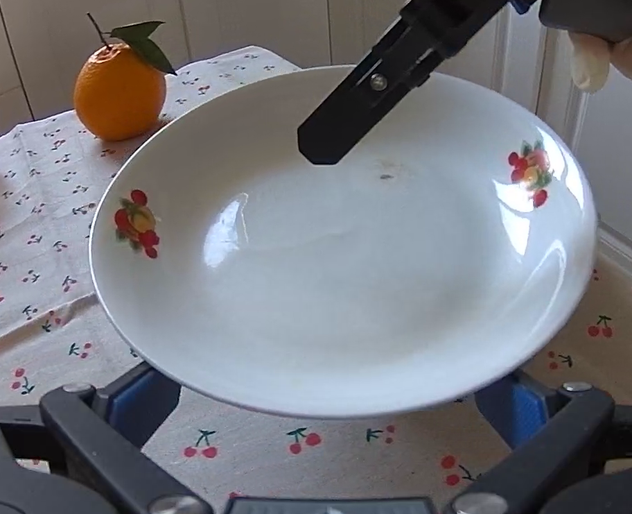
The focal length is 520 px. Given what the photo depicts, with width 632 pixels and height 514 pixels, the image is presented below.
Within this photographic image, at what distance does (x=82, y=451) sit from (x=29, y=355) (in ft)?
0.694

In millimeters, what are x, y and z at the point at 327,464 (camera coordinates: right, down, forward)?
(4, 84, 199)

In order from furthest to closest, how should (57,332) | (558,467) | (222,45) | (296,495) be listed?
(222,45)
(57,332)
(296,495)
(558,467)

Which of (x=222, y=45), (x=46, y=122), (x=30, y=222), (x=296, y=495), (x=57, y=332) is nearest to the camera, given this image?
(x=296, y=495)

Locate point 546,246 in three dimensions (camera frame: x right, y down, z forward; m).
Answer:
(0.074, -0.003, 0.156)

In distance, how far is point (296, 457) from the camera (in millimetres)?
202

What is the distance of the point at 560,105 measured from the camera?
765 mm

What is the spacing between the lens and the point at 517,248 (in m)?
0.166

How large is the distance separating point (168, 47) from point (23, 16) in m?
0.336

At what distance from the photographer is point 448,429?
0.676 ft

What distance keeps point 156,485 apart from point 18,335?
0.782 feet

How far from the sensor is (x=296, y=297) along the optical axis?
0.171 m

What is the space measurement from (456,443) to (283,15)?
1152 millimetres

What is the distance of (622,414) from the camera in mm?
83

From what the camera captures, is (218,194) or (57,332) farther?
(57,332)

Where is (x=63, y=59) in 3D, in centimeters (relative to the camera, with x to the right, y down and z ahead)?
(-52.6, -40.2, 92.1)

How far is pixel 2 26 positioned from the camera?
31.63 inches

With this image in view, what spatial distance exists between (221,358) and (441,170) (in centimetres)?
11.6

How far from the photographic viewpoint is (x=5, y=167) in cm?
40.0

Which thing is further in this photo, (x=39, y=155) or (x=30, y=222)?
(x=39, y=155)

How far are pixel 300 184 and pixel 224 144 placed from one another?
3.7 cm

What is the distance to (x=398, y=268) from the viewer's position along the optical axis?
178mm

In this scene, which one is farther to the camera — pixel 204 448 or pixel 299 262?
pixel 204 448
